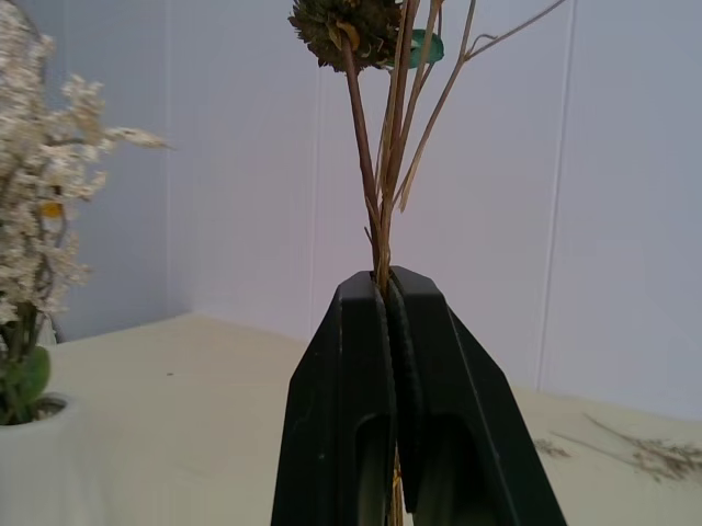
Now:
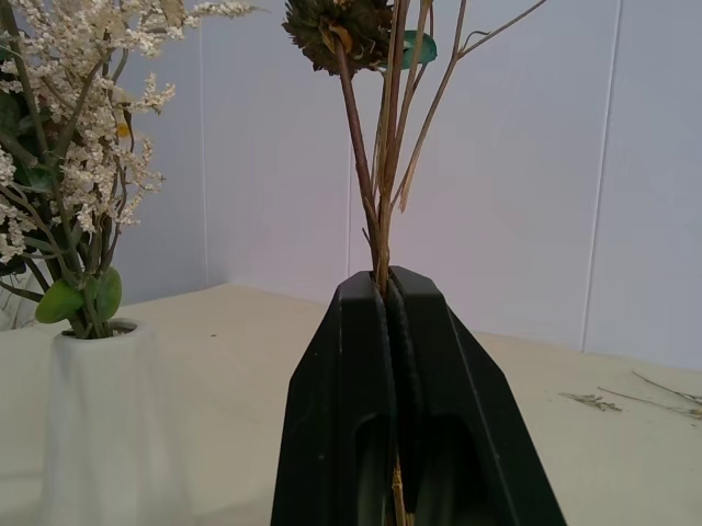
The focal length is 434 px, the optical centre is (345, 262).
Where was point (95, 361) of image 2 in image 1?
[15, 448]
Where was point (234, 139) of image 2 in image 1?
[199, 169]
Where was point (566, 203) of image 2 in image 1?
[521, 246]
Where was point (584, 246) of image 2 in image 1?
[538, 288]
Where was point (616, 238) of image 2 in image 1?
[569, 282]
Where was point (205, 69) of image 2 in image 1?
[172, 99]
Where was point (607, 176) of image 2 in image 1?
[559, 223]
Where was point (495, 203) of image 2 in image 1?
[454, 244]
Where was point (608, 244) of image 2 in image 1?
[561, 288]
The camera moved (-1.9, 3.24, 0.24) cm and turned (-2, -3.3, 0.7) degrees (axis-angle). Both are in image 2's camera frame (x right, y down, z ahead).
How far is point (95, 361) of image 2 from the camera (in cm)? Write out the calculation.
In image 1: (15, 448)
Lens distortion: small
With the camera's turn undone = (15, 448) rotated by (2, 3.3, -0.7) degrees = (59, 427)
Parallax in y = 427 - 361 = 66 px
Pixels from centre = 427 - 262 = 165 px
Depth = (focal length · move down - pixels from centre · move ahead) / parallax = (434 · 3.24 - 165 · 0.24) / 66 = (1406.16 - 39.6) / 66 = 1366.56 / 66 = 20.7 cm
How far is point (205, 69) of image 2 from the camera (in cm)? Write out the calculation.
In image 1: (172, 99)
Lens distortion: small
With the camera's turn undone = (172, 99) rotated by (2, 3.3, -0.7) degrees = (196, 87)
Parallax in y = 87 - 69 = 18 px
Pixels from centre = 87 - 262 = -175 px
Depth = (focal length · move down - pixels from centre · move ahead) / parallax = (434 · 3.24 - (-175) · 0.24) / 18 = (1406.16 - (-42)) / 18 = 1448.16 / 18 = 80.5 cm
